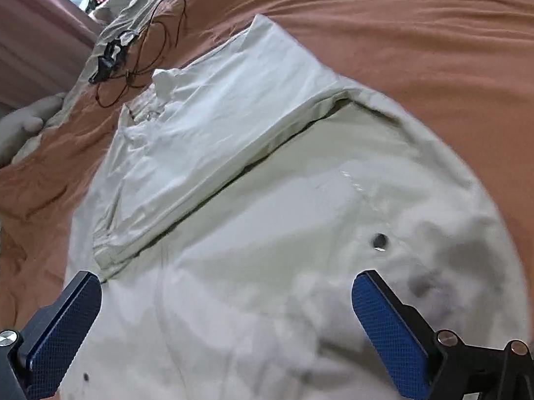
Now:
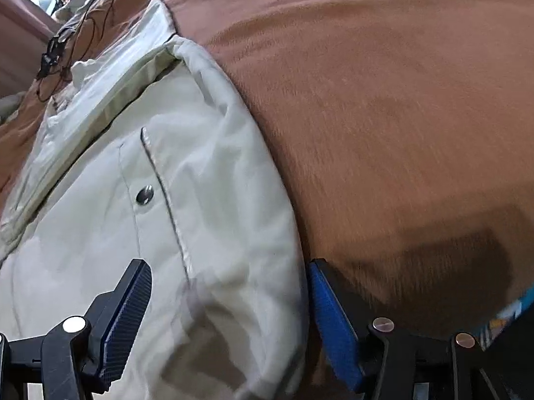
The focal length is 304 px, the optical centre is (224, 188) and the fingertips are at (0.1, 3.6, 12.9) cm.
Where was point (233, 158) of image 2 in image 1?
[488, 226]
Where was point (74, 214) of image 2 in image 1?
[269, 254]
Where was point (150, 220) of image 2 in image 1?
[394, 265]
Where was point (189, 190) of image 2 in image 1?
[436, 244]
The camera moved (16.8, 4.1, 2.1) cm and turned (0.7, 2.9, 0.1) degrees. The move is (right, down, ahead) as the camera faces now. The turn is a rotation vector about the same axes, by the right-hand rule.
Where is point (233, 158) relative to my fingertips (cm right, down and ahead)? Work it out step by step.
Match in image 1: (488, 226)
Lens distortion: too large to triangulate
Estimated depth ≈ 14.4 cm
Right of the camera = (x − centre x) × depth ÷ focal length = (233 − 224) × 14.4 ÷ 304 = 0.4 cm
Down from the camera = (y − centre y) × depth ÷ focal length = (158 − 188) × 14.4 ÷ 304 = -1.4 cm
Offset = (right, down, depth) − fingertips = (0.4, -1.4, 14.4) − (0.1, 3.6, 12.9) = (0.3, -5.0, 1.5) cm
Would closing now pinch that exact spot? no
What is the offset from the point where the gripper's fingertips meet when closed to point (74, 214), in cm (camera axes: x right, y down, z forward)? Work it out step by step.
Match in image 1: (269, 254)
Lens distortion: too large to triangulate
Estimated depth ≈ 25.8 cm
Right of the camera ≈ -14.0 cm
Down from the camera ≈ 2.4 cm
Offset = (right, down, depth) − fingertips = (-14.0, 2.4, 25.8) − (0.1, 3.6, 12.9) = (-14.1, -1.2, 12.9) cm
Would closing now pinch that exact spot? no
